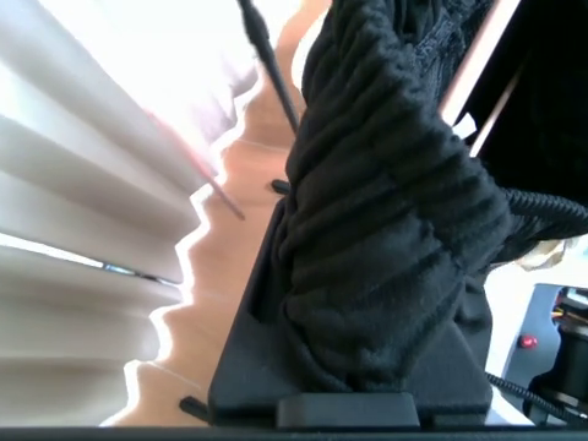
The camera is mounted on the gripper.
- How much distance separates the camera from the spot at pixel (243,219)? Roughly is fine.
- 144 centimetres
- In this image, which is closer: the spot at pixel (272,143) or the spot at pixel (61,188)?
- the spot at pixel (61,188)
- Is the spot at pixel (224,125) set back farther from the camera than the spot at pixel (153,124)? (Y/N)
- Y
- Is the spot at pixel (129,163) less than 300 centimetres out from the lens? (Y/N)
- Y
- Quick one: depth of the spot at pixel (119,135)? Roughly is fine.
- 106 centimetres
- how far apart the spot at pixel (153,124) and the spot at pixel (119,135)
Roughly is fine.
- 10 centimetres
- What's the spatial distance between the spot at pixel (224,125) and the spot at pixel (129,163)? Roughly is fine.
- 47 centimetres
